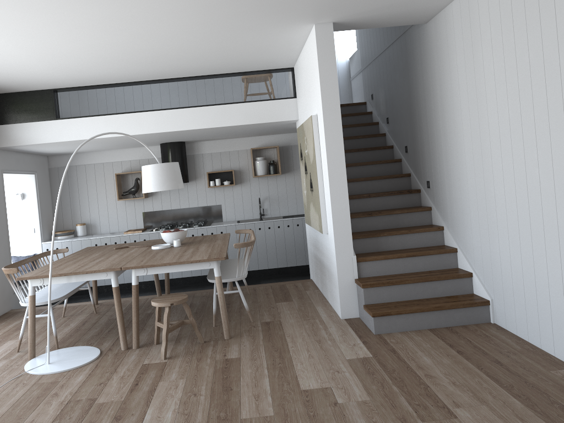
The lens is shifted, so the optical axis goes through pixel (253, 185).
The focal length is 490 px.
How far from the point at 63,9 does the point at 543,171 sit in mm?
3660

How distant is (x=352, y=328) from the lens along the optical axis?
438 centimetres

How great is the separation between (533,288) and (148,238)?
557cm

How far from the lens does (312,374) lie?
11.4ft

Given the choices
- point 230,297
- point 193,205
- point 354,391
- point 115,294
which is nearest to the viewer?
point 354,391

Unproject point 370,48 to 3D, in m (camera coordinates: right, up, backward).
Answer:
(1.68, 1.98, -7.04)

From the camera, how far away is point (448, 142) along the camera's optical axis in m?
4.75

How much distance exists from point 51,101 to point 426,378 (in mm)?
5439

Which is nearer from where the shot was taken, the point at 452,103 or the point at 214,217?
the point at 452,103

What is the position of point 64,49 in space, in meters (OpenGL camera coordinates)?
(-1.83, 1.31, -4.70)

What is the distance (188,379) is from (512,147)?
2.96 m

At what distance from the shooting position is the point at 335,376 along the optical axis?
3388 mm

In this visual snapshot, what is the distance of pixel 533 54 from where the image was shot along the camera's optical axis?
3.29 metres

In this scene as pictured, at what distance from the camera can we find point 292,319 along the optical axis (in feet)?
15.8

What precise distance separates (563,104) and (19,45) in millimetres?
4401

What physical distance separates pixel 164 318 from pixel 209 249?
104cm

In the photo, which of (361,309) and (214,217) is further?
(214,217)

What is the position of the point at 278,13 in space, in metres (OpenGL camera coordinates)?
(0.21, 1.50, -4.26)

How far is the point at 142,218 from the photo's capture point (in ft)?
27.1

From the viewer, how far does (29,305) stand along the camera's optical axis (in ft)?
14.4

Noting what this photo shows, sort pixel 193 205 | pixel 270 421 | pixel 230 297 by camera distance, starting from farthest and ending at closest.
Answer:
pixel 193 205
pixel 230 297
pixel 270 421

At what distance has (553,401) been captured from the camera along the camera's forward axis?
2.77 meters
